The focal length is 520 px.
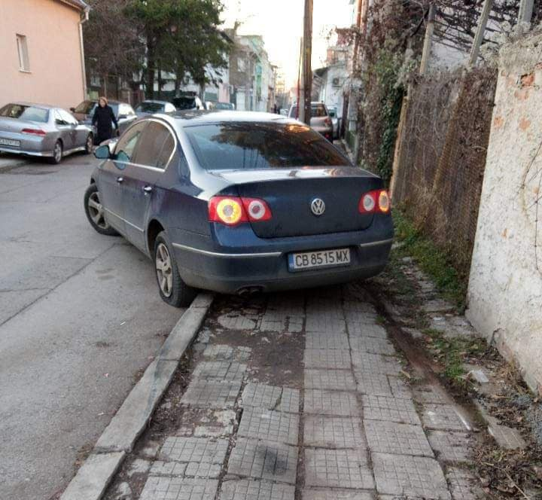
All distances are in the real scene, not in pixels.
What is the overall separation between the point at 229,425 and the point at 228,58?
4126 centimetres

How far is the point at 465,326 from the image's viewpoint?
431 centimetres

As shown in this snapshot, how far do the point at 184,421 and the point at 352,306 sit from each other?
85.6 inches

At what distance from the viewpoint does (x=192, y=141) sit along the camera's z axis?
4574mm

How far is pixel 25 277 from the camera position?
18.0ft

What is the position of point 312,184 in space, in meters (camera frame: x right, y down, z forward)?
(0.32, -0.51, 4.09)

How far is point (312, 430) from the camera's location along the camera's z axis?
2.97 metres

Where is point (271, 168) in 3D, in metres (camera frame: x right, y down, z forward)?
(0.00, -0.68, 4.32)

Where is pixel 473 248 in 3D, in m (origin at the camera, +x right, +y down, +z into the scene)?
(1.78, -0.01, 4.61)

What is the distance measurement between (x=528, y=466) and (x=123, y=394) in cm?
239

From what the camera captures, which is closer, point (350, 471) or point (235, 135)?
point (350, 471)

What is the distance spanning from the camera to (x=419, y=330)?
4.37 meters

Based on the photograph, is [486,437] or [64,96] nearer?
[486,437]

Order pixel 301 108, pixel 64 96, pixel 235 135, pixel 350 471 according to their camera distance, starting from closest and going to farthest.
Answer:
pixel 350 471, pixel 235 135, pixel 301 108, pixel 64 96

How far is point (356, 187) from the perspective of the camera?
428 cm

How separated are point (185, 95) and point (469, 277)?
38.3 metres

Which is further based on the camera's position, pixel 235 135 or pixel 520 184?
pixel 235 135

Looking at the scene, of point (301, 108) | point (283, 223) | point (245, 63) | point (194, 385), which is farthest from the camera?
point (245, 63)

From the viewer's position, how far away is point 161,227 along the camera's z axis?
4.83 m

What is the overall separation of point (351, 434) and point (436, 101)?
16.5ft

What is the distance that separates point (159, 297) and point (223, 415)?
224 centimetres

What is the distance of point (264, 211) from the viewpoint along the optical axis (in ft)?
12.9

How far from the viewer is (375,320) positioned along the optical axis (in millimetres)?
4484
